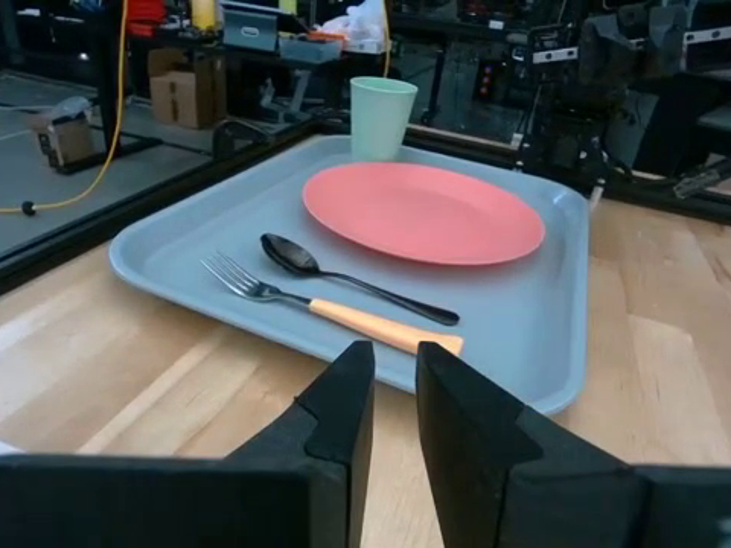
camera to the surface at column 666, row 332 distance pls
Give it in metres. Roughly 0.418 m from the viewpoint.
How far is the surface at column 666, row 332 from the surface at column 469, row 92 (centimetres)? Approximately 421.2 cm.
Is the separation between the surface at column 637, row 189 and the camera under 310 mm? No
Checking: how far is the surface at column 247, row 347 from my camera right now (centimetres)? Estimated at 33.9 cm.
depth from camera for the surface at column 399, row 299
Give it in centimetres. The surface at column 399, row 299 sits about 40.0 cm away.
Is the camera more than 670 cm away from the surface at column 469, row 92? No
